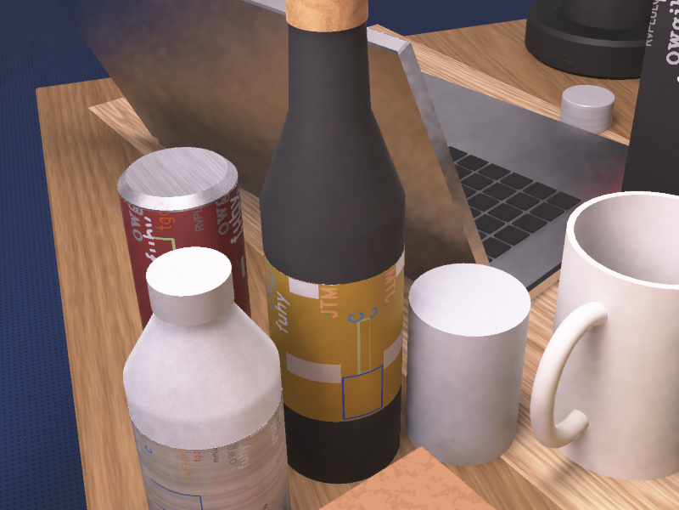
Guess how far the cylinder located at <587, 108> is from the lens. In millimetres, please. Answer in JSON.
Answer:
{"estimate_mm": 710}
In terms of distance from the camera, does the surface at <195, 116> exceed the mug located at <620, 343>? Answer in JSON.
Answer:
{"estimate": true}
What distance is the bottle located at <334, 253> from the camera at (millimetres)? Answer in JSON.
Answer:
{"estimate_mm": 366}
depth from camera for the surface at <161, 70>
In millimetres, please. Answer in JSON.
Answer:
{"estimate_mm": 585}
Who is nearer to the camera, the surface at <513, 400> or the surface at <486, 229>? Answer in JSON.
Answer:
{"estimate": "surface at <513, 400>"}
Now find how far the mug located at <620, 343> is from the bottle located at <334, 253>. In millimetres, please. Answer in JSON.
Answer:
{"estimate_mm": 130}
